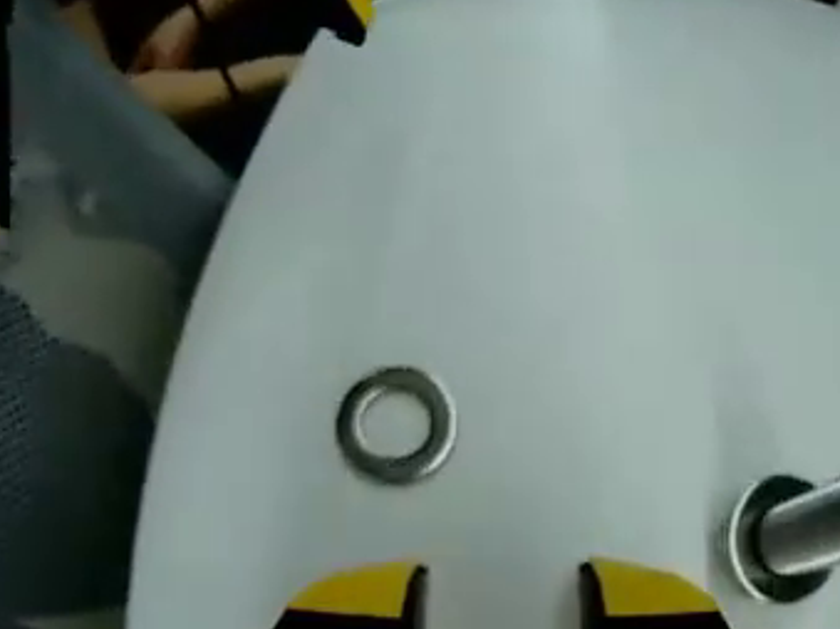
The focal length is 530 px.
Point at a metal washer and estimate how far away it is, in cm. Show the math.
Position in the image: (397, 380)
Edge pixels: (338, 425), (454, 425)
Size in pixels = 454 - 338 = 116 px
Physical size ≈ 3.5 cm
Depth = focal length × physical size / size in pixels = 530 × 3.5 / 116 = 16.0 cm
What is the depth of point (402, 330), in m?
0.167
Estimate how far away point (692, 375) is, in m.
0.155
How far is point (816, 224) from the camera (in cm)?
18.4
